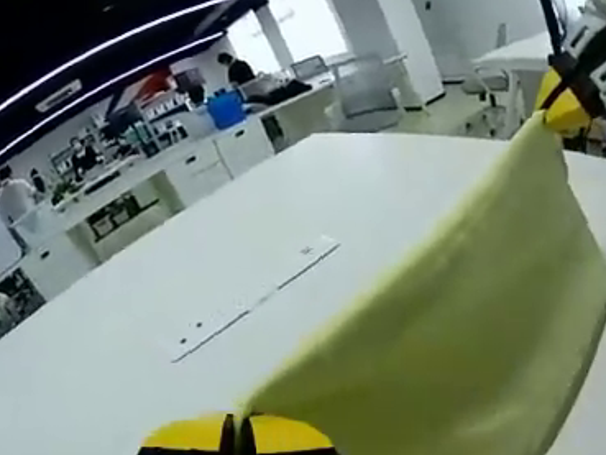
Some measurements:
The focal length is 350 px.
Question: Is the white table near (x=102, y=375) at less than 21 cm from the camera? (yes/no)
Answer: no

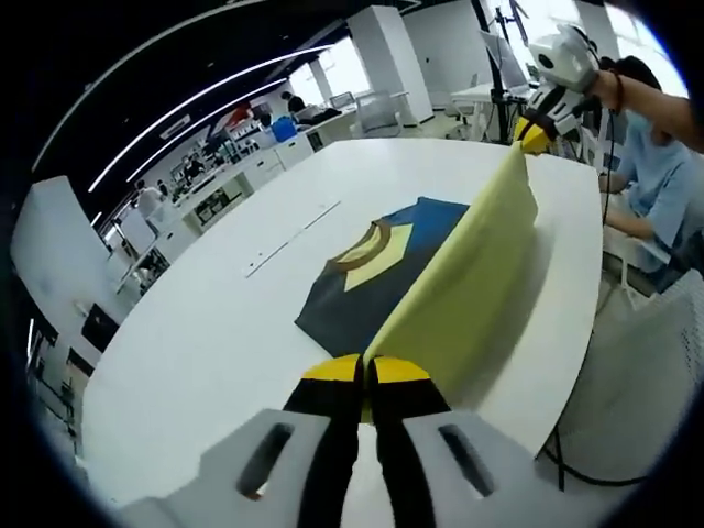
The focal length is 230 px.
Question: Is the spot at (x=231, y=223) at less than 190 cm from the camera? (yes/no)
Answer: yes

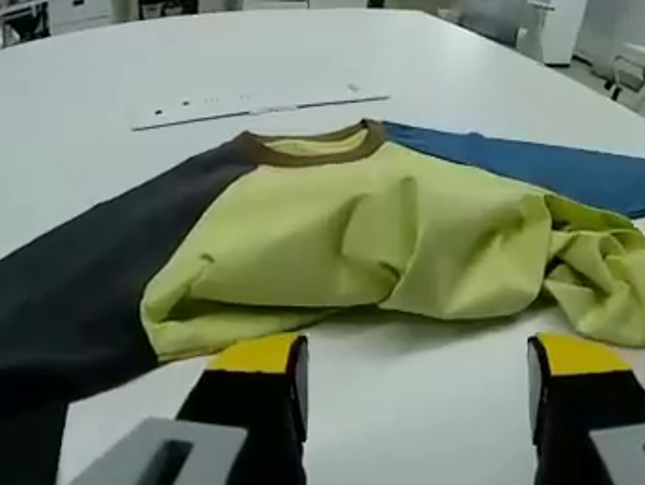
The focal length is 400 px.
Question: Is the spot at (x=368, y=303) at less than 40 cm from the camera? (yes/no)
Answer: yes

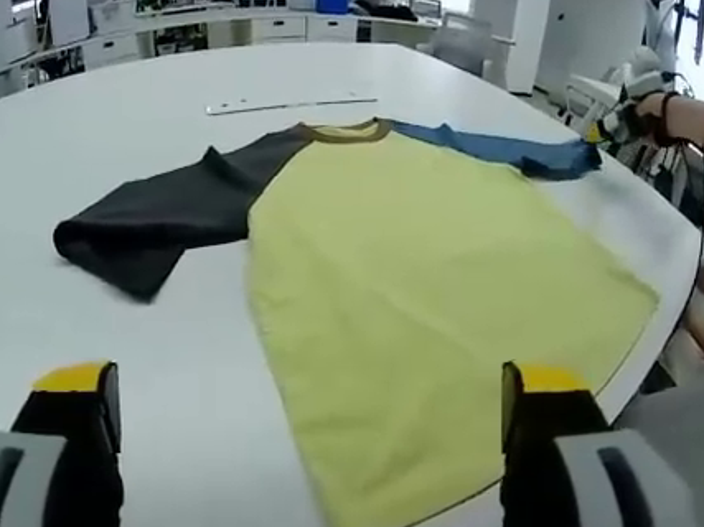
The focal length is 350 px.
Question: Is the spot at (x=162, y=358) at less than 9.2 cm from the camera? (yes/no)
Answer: no

